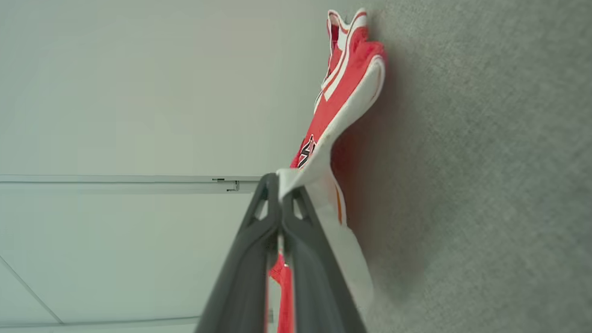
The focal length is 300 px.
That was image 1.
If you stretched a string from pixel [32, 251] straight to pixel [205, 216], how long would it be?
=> Around 49.9 centimeters.
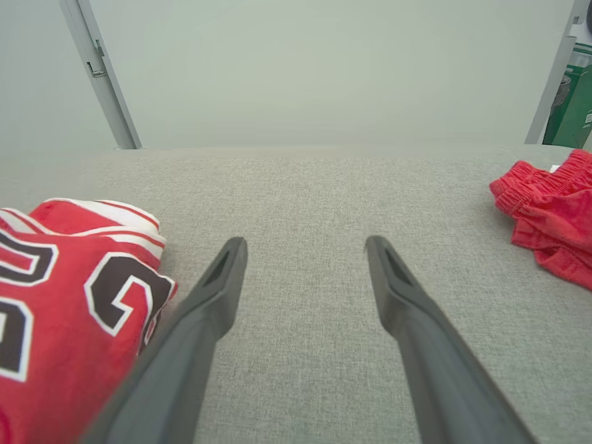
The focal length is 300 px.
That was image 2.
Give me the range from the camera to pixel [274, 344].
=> About 18.0 centimeters.
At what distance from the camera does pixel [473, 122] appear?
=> Approximately 64.0 centimeters.
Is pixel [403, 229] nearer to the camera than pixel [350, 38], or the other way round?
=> Pixel [403, 229].
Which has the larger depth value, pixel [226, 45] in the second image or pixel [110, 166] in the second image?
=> It's pixel [226, 45] in the second image.
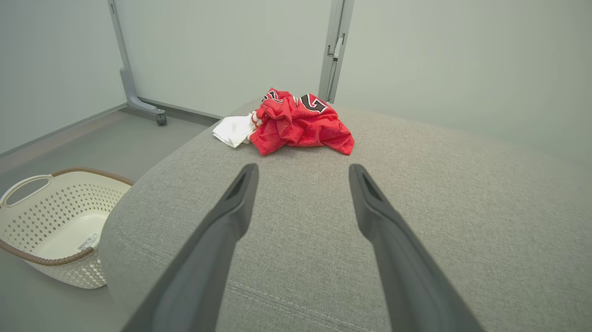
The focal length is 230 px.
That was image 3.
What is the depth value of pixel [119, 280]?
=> Approximately 24.7 centimeters.
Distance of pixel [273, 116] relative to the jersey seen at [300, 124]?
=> approx 4.9 centimeters
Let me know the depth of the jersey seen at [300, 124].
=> The jersey seen at [300, 124] sits about 34.2 centimeters away.
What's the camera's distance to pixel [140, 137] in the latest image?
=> The depth is 102.0 centimeters.
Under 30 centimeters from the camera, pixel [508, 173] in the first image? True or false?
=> true
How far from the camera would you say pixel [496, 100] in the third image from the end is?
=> Looks like 12.4 centimeters.
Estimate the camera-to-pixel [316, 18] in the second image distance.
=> Depth: 56.3 centimeters.
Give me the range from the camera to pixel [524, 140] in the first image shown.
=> Roughly 11.4 centimeters from the viewpoint.
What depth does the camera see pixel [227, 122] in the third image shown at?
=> Pixel [227, 122] in the third image shown sits about 39.2 centimeters away.
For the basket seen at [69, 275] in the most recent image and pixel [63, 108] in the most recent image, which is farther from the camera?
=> Pixel [63, 108] in the most recent image, by depth.
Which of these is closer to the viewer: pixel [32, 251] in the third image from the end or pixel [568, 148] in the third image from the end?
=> Pretty sure it's pixel [568, 148] in the third image from the end.
